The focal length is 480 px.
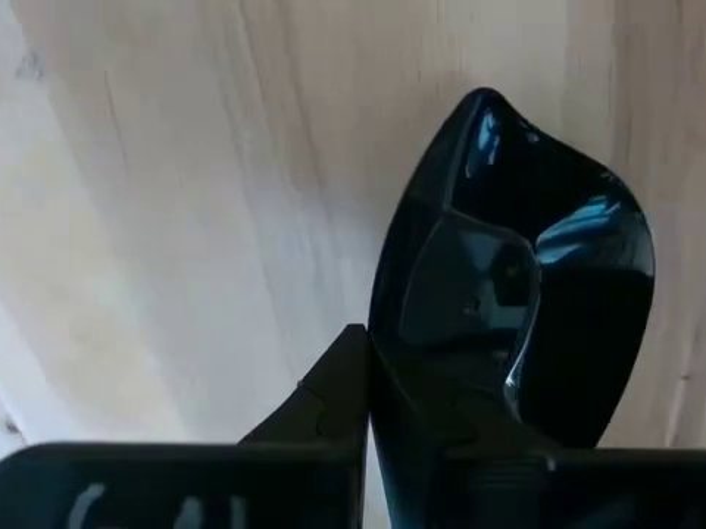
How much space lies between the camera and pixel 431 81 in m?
0.125

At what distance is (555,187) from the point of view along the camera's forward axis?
4.87 inches

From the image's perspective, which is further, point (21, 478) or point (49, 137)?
point (49, 137)

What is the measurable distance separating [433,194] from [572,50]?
0.051 metres

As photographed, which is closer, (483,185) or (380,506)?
(483,185)

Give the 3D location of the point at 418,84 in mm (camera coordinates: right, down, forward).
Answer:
(17, -47, 125)

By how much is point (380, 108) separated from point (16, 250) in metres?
0.122

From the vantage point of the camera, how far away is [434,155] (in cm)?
12.0

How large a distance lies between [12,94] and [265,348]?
105mm

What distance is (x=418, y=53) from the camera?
12.2 centimetres

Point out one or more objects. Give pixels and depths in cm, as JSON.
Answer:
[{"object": "mini plate", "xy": [514, 287], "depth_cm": 12.3}]

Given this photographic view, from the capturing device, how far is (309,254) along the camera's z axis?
147 mm

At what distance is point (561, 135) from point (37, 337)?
0.589ft

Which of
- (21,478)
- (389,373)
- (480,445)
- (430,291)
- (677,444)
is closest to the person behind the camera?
(21,478)

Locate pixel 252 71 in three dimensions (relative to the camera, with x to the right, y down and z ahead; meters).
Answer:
(-0.026, -0.050, 0.124)

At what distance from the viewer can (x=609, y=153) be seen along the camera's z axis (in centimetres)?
13.3

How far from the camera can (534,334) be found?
129 mm

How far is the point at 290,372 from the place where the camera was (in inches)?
6.56
